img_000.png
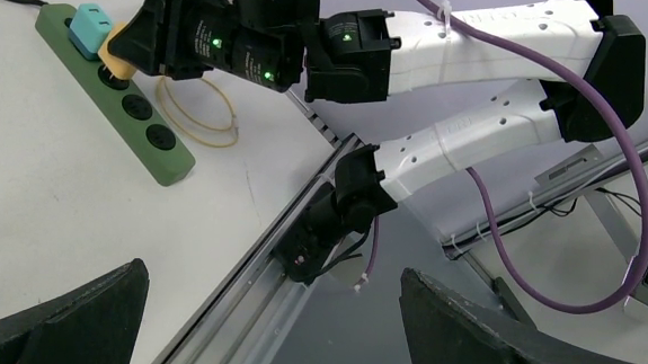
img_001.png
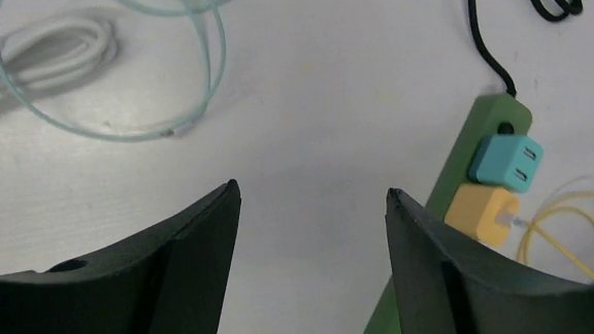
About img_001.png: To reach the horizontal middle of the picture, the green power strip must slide left.
